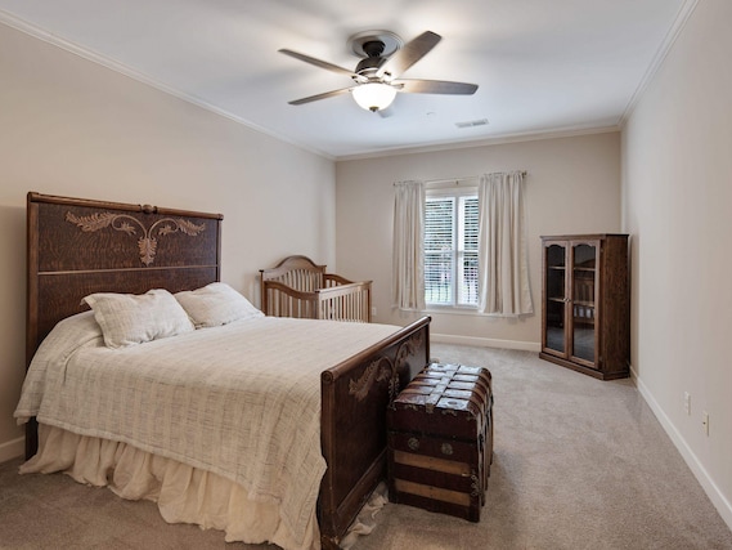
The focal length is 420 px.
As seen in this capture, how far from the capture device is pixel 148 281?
10.5ft

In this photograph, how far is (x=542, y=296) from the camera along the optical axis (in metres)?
4.76

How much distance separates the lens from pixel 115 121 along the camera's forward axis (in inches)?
122

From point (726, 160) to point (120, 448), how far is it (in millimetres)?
3310

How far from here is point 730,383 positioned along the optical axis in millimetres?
1896

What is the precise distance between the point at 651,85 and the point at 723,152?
5.56ft

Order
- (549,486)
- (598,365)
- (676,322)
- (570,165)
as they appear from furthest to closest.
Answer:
(570,165) > (598,365) > (676,322) > (549,486)

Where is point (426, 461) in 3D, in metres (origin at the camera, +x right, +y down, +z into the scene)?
(0.28, 0.88, 1.97)

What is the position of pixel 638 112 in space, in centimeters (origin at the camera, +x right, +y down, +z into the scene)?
(245, -146, 375)

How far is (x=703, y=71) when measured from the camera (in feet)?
7.40

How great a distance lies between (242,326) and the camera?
3.17 meters

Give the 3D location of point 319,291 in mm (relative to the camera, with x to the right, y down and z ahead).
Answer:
(-463, 167, 4194)

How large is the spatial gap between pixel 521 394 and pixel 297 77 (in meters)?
3.21

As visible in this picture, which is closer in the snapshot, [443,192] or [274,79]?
[274,79]

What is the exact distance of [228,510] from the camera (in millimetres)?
1862

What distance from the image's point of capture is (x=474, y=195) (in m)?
5.43

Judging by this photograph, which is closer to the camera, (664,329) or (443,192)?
(664,329)

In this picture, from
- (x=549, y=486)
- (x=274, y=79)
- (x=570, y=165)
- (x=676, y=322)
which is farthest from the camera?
(x=570, y=165)

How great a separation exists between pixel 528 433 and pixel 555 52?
2661mm

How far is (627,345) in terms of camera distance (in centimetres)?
409

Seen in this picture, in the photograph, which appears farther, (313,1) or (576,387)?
(576,387)

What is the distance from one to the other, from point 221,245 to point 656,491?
12.3 feet

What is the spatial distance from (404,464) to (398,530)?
27 cm
